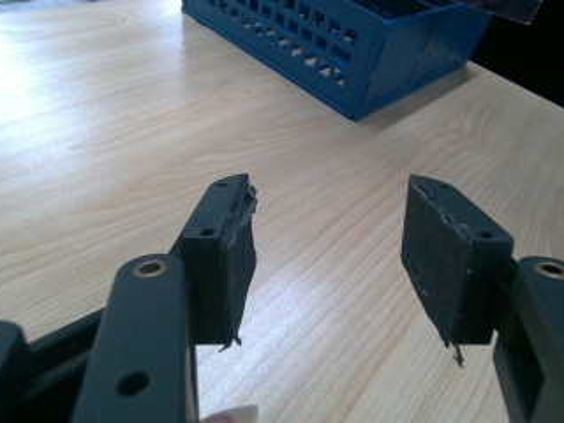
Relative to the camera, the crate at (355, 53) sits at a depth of 310 mm.
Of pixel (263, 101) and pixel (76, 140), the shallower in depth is pixel (76, 140).
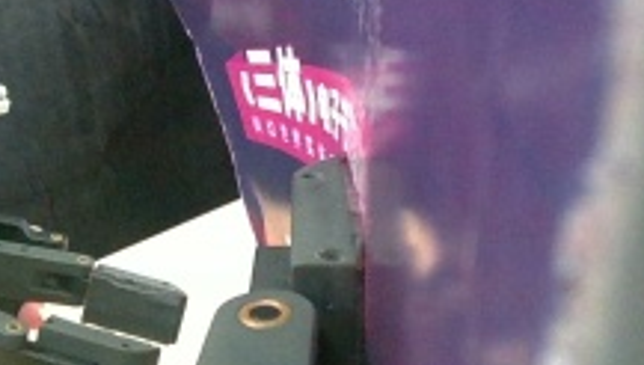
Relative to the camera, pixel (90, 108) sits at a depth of 1304 mm.
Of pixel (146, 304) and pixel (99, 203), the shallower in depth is pixel (146, 304).
